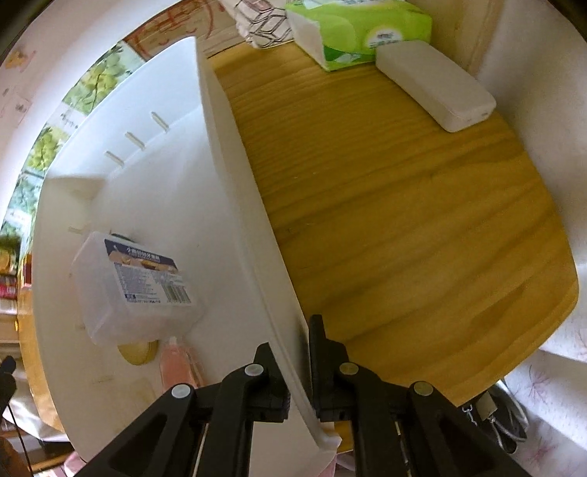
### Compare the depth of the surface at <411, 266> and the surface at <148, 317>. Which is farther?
the surface at <411, 266>

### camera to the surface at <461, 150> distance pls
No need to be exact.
15 cm

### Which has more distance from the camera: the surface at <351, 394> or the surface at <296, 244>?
the surface at <296, 244>

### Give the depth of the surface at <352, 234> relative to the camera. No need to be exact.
15 cm

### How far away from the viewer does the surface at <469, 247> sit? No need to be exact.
13 cm

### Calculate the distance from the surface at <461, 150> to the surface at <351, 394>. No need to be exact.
19 cm

